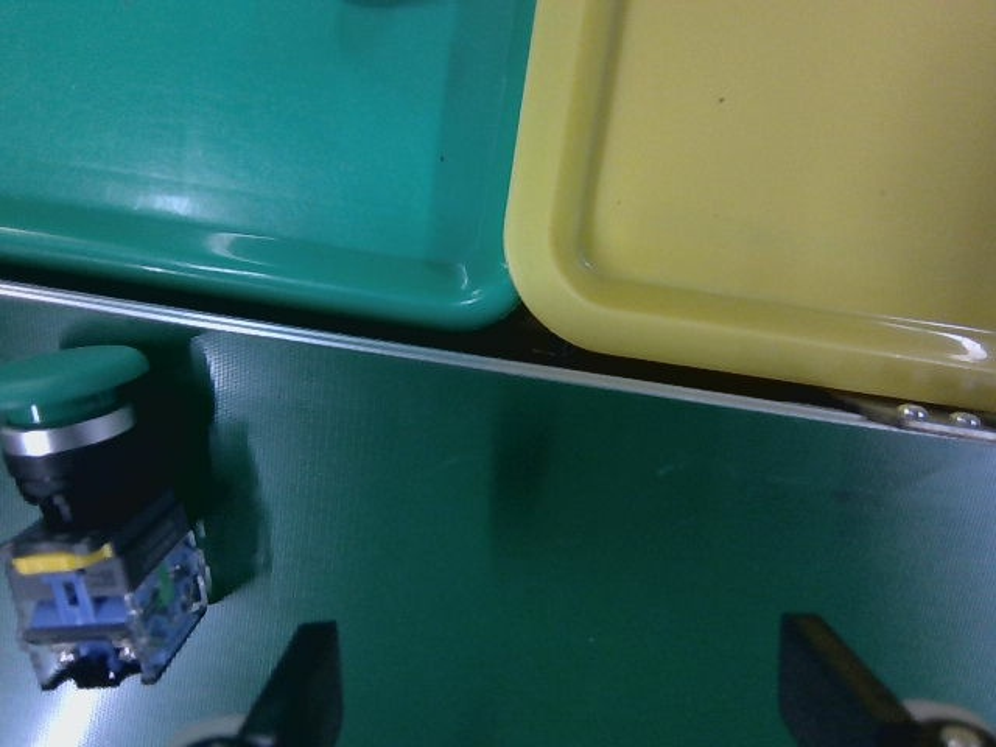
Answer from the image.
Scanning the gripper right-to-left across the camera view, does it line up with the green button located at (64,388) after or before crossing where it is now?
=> after
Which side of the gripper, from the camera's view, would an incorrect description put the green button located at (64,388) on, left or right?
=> right
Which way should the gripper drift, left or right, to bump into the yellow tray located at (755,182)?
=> right
